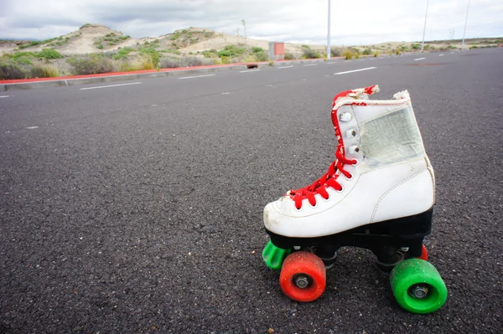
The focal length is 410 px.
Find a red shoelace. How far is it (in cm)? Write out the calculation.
Position in the image: (324, 181)
Endpoints: (295, 207), (350, 159)
Size in pixels = √((350 − 295)² + (207 − 159)²) = 73 px
Actual size ≈ 10.1 cm
Distance = focal length × actual size / size in pixels = 410 × 10.1 / 73 = 56.7 cm
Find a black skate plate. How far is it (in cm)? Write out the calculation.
Position in the image: (368, 235)
Endpoints: (274, 244), (430, 228)
Size in pixels = √((430 − 274)² + (244 − 228)²) = 157 px
Actual size ≈ 20.9 cm
Distance = focal length × actual size / size in pixels = 410 × 20.9 / 157 = 54.6 cm
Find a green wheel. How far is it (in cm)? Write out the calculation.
Position in the image: (417, 286)
Endpoints: (396, 265), (439, 307)
Size in pixels = √((439 − 396)² + (307 − 265)²) = 60 px
Actual size ≈ 7.5 cm
Distance = focal length × actual size / size in pixels = 410 × 7.5 / 60 = 51.2 cm
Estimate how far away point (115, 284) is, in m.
0.580
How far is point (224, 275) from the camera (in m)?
0.590
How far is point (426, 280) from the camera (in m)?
0.493
